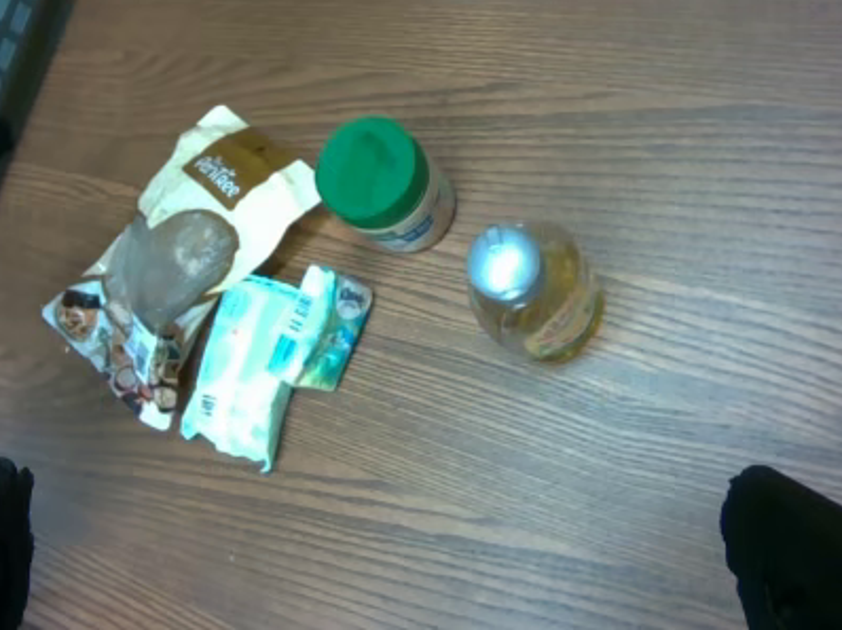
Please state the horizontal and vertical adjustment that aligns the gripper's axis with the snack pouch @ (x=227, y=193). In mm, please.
Left: 127 mm, down: 102 mm.
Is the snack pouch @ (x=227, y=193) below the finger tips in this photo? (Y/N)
N.
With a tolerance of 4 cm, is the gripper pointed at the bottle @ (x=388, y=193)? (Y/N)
N.
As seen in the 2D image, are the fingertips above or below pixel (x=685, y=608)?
Above.
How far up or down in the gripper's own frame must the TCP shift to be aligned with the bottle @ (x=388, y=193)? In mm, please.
Down: 67 mm.
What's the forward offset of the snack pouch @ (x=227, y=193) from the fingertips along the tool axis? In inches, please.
15.7 in.
